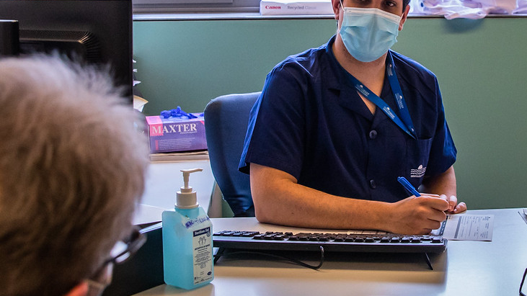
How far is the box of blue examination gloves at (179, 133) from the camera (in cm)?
275.4
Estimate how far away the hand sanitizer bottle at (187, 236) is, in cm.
153.9
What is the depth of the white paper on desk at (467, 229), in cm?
185.6
